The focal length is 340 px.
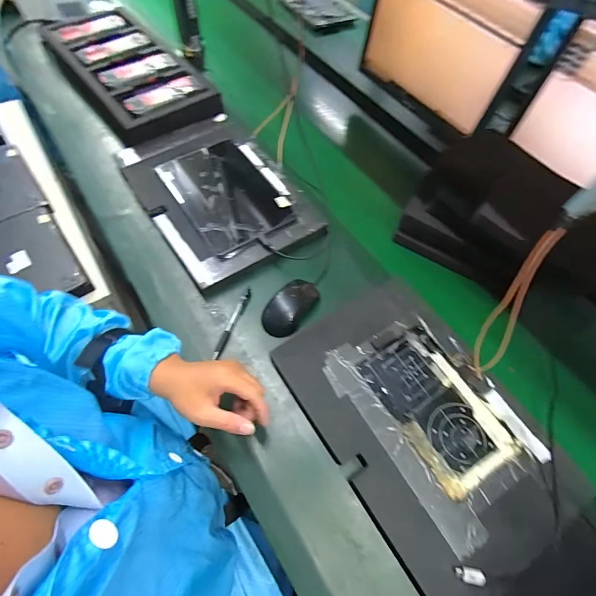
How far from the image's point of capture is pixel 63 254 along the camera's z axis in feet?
2.27

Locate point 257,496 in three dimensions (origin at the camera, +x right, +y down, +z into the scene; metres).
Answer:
(-0.053, 0.263, 0.432)

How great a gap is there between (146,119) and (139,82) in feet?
0.38

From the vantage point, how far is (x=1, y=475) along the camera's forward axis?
19.9 centimetres

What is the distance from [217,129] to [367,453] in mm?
689

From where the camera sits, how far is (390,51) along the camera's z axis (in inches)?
31.14

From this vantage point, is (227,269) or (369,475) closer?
(369,475)

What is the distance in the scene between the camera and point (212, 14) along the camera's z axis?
1.12 m

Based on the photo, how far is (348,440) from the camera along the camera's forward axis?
0.45 m

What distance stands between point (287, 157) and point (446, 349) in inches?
18.52

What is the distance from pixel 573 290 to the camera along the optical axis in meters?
0.63

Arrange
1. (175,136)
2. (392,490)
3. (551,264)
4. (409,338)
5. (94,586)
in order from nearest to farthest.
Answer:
(94,586) < (392,490) < (409,338) < (551,264) < (175,136)

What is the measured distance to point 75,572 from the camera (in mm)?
195

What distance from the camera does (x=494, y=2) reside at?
0.59 m

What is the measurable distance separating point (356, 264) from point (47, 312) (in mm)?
463

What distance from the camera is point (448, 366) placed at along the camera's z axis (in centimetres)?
49.7

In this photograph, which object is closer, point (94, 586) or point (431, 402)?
point (94, 586)

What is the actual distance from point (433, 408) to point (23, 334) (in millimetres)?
512

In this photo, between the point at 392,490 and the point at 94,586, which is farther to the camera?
the point at 392,490

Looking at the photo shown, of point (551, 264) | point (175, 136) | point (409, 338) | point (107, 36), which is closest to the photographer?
point (409, 338)

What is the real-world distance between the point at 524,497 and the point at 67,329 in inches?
23.71

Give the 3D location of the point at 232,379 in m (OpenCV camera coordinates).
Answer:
(-0.075, 0.097, 0.387)

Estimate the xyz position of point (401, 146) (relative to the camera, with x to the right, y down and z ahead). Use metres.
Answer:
(0.263, -0.378, 0.860)
